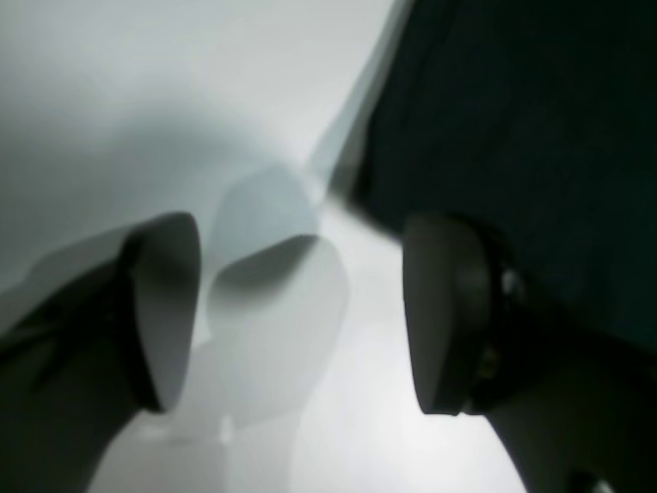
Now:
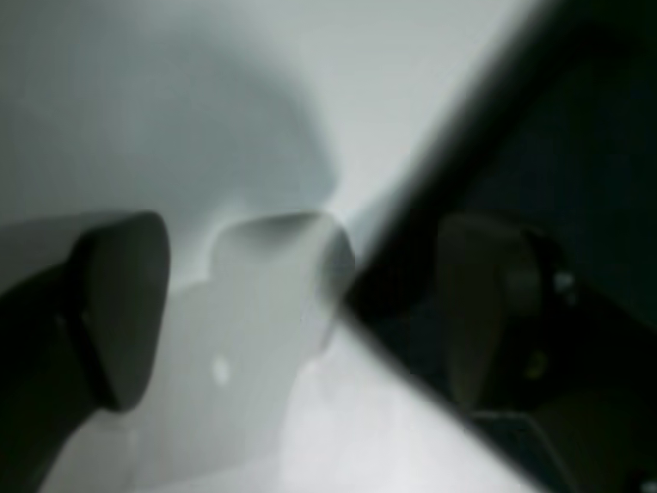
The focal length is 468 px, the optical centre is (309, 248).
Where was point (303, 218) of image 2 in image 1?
moved
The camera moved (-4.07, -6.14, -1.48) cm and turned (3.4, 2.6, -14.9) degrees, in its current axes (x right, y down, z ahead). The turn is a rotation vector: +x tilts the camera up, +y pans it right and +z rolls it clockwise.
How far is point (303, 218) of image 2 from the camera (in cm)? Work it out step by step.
Match in image 1: it moved, so can't triangulate
Depth by eye ≈ 13.2 cm
